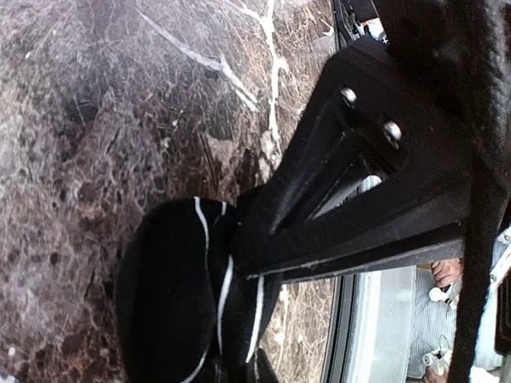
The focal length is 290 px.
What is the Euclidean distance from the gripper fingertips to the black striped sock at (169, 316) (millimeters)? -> 30
